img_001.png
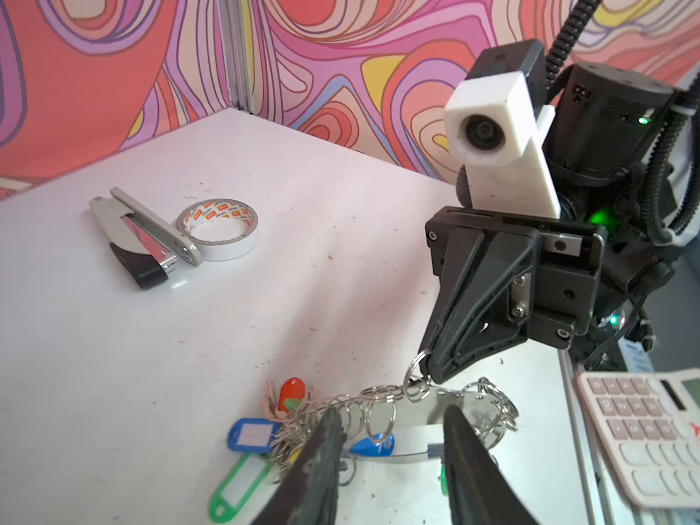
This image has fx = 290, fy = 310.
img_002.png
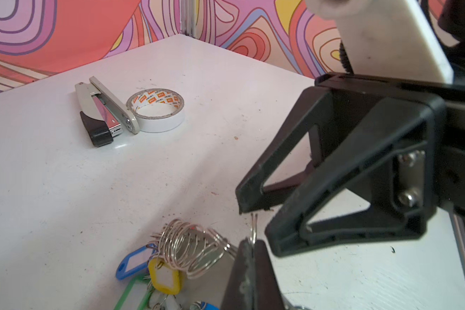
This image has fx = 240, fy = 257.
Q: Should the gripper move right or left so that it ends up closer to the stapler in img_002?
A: Left.
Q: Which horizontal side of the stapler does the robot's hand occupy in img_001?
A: Right.
